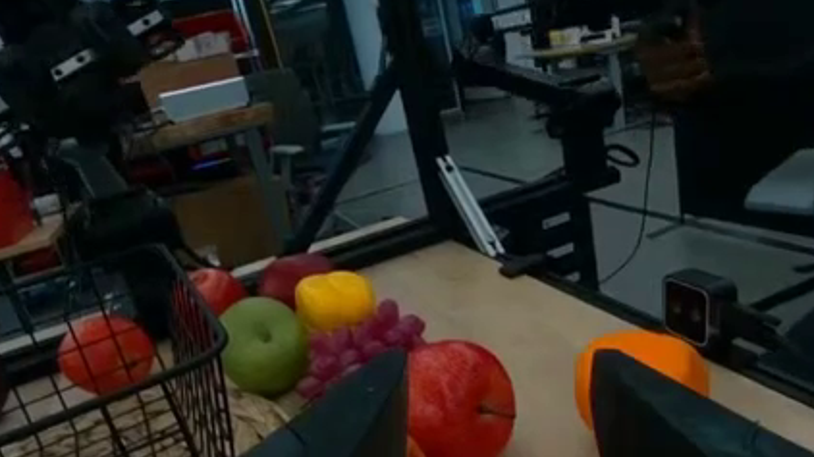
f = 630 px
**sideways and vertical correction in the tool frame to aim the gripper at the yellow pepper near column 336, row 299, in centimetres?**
left 11.4 cm and down 15.1 cm

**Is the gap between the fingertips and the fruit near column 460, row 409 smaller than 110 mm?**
no

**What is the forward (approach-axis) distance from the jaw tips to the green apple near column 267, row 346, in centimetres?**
35.6 cm

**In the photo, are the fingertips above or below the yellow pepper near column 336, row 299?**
below

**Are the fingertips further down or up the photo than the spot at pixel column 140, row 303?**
down

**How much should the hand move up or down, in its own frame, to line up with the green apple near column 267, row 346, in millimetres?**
down 171 mm

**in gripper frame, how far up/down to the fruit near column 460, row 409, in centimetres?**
down 13.8 cm

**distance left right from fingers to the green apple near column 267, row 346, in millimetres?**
left 162 mm

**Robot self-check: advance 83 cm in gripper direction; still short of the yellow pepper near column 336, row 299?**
no

